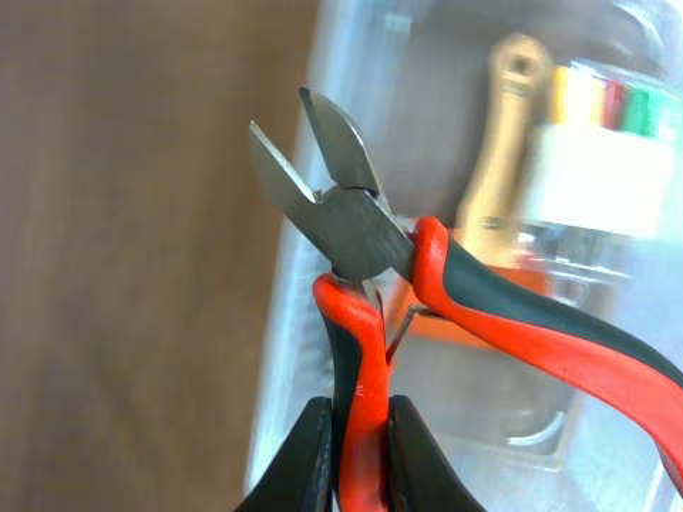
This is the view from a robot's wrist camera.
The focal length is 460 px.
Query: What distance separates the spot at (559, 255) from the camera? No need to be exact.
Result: 0.28 m
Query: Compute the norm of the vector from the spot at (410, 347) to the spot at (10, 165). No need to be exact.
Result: 0.32 m
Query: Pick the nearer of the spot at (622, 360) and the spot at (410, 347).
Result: The spot at (622, 360)
